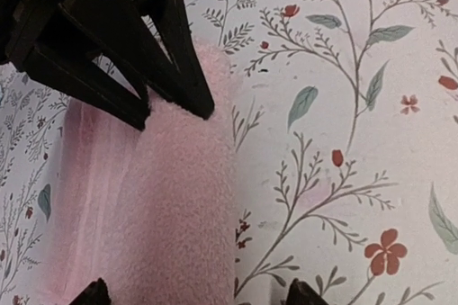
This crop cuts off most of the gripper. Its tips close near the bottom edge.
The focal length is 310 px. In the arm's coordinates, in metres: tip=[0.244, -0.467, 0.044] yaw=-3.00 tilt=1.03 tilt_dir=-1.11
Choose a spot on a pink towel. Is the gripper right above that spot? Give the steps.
Pink towel: pixel (144, 219)
Going straight down, the gripper lands at: (198, 297)
Gap right in the image ≈ -0.019 m
Gap up in the image ≈ 0.029 m
Image right, in the arm's axes = (cos(yaw), sin(yaw)) = (cos(-3.00), sin(-3.00)) = (-0.990, -0.141)
Image up, in the arm's axes = (-sin(yaw), cos(yaw)) = (0.141, -0.990)
Move = gap right * image right + gap up * image up = -0.019 * (-0.990, -0.141) + 0.029 * (0.141, -0.990) = (0.023, -0.026) m
New position = tip + move = (0.244, -0.467) + (0.023, -0.026) = (0.267, -0.493) m
Length of the move = sqrt(0.023^2 + (-0.026)^2) = 0.035 m
Lined up (within 0.02 m)? 0.035 >= 0.02, so no
